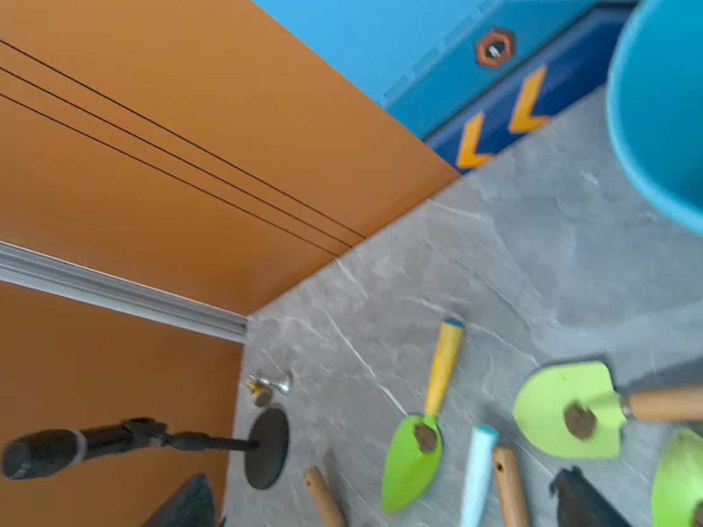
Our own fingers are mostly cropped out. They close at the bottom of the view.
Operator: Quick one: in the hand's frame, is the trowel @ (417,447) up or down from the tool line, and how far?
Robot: down: 309 mm
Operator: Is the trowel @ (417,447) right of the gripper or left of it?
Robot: right
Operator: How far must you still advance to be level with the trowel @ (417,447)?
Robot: 278 mm
